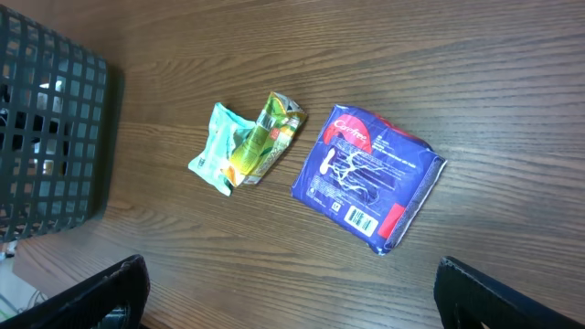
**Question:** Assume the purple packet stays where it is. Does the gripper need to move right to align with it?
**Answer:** Yes

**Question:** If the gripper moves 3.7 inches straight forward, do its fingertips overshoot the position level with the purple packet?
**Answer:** No

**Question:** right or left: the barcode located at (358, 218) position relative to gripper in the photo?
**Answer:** right

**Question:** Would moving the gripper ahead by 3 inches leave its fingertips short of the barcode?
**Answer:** Yes

